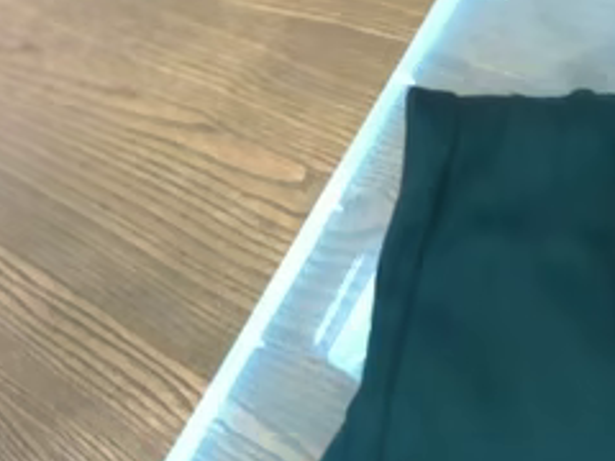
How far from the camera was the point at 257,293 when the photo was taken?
1.461 feet

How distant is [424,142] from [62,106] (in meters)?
0.358

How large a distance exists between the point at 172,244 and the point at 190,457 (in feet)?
0.754

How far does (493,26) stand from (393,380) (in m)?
0.136

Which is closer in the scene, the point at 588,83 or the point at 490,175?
the point at 490,175

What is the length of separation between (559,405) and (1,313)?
1.259ft

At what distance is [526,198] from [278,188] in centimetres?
21.9

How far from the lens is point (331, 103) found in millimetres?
475

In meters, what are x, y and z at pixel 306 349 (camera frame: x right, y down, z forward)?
(0.001, 0.040, 0.287)

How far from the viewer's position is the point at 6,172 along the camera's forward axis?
576 millimetres

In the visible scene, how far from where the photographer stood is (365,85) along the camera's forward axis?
1.539 feet

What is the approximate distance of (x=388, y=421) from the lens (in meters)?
0.255

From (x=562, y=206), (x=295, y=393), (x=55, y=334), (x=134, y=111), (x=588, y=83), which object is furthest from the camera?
(x=134, y=111)

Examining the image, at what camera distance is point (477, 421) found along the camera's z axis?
24.2cm

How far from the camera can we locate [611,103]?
283 mm

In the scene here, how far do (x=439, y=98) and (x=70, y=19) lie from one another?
15.68 inches

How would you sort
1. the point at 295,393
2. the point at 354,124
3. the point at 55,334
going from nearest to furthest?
1. the point at 295,393
2. the point at 354,124
3. the point at 55,334

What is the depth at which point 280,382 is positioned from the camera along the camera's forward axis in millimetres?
283

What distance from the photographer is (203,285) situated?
0.464m

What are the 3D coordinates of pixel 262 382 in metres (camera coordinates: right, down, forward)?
(-0.013, 0.050, 0.278)

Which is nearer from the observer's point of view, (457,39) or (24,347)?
(457,39)

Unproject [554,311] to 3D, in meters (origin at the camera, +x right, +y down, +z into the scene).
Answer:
(0.076, 0.025, 0.247)

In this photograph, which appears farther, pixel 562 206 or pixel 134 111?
pixel 134 111
